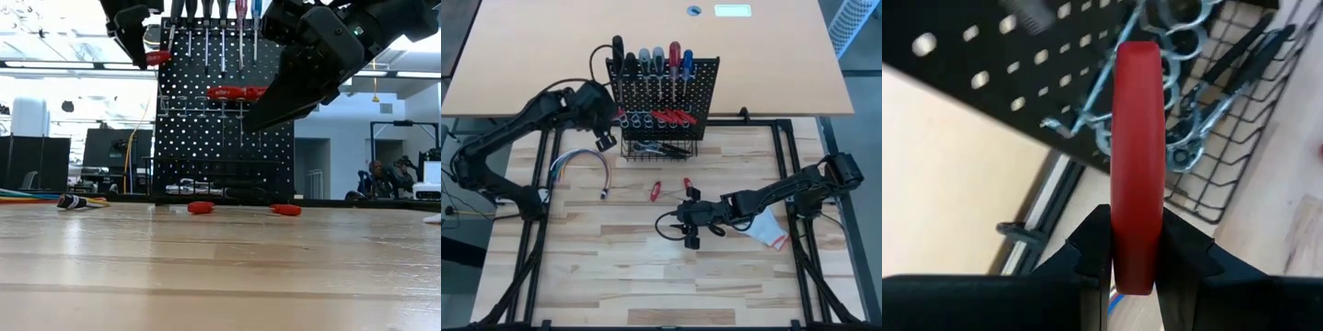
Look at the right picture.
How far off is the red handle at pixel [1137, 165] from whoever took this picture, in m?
0.081 meters
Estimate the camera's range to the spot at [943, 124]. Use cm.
53.3 centimeters
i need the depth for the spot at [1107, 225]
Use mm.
86 millimeters
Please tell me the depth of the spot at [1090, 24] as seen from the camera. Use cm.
16.0 centimeters
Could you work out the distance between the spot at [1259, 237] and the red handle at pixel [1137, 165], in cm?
30.8 centimeters
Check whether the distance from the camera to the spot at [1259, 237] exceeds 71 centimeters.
no
